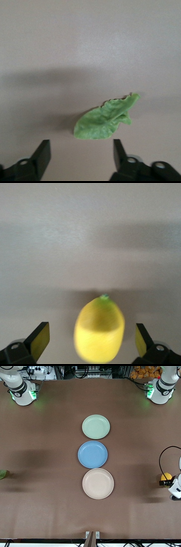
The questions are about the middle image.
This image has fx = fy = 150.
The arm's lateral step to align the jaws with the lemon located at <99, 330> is 0.8 centimeters to the right.
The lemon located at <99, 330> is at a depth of 15.9 centimeters.
